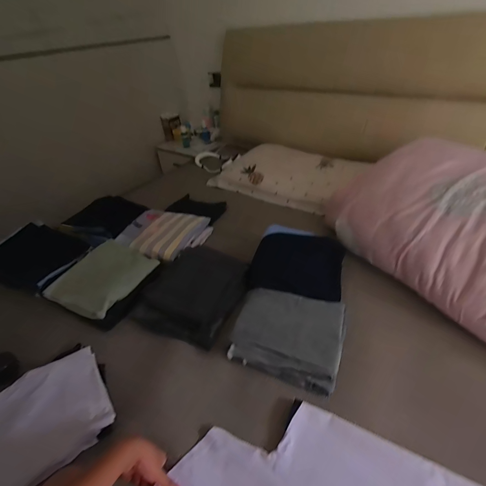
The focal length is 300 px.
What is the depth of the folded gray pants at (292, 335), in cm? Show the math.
Endpoints: (232, 328), (342, 352)
Real size ≈ 27.3 cm
Size in the image = √((342 − 232)² + (352 − 328)²) = 113 px
Depth = focal length × real size / size in the image = 300 × 27.3 / 113 = 72.5 cm
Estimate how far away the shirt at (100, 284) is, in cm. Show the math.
Endpoints: (42, 294), (159, 262)
Real size ≈ 37.0 cm
Size in the image = √((159 − 42)² + (294 − 262)²) = 121 px
Depth = focal length × real size / size in the image = 300 × 37.0 / 121 = 91.7 cm
